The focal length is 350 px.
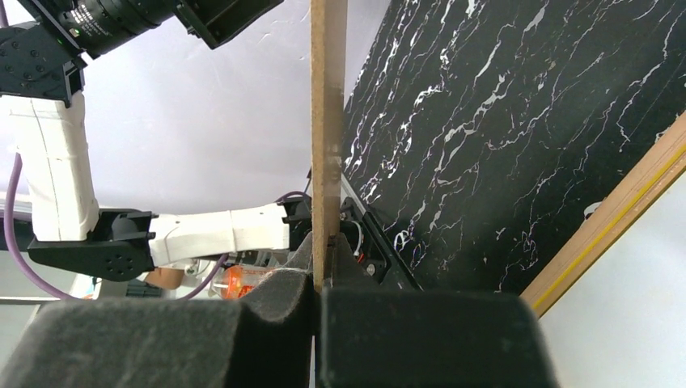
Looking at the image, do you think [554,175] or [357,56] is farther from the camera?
[357,56]

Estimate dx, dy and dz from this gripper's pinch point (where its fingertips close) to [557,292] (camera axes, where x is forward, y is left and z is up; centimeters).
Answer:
(15.5, -19.6, -6.5)

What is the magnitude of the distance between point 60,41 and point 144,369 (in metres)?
0.426

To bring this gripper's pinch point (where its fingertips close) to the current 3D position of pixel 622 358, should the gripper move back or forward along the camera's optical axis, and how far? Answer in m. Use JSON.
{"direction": "forward", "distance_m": 0.112}

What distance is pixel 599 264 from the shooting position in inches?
11.21

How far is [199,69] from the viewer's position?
67.6 centimetres

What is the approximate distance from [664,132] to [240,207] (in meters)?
0.796

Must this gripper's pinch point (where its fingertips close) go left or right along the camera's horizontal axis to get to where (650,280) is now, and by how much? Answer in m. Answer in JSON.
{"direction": "right", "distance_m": 0.234}

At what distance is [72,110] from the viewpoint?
37.0cm

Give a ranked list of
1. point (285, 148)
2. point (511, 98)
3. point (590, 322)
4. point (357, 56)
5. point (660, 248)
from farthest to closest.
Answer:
1. point (285, 148)
2. point (357, 56)
3. point (511, 98)
4. point (590, 322)
5. point (660, 248)

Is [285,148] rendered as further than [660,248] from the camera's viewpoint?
Yes

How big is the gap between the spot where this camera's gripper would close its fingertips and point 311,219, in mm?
392

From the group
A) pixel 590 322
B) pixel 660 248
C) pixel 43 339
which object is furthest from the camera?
pixel 590 322

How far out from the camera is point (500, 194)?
39.0 centimetres

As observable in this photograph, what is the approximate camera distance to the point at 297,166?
863 millimetres

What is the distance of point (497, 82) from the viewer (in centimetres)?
42.2

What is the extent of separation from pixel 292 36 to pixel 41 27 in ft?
1.463

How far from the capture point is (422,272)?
0.475 m

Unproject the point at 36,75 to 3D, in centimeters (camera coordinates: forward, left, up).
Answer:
(33.8, 29.9, 11.9)

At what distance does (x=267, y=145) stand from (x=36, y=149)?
465 mm

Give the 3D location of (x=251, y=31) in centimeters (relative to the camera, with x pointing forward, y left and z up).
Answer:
(66.7, 17.5, 31.9)

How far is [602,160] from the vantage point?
11.98 inches

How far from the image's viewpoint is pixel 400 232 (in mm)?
533

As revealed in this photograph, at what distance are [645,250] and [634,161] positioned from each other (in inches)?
2.94

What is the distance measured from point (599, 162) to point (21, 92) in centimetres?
54.9

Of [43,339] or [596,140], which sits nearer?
[43,339]

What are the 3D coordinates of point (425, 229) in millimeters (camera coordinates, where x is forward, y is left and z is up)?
(486, -113, -45)
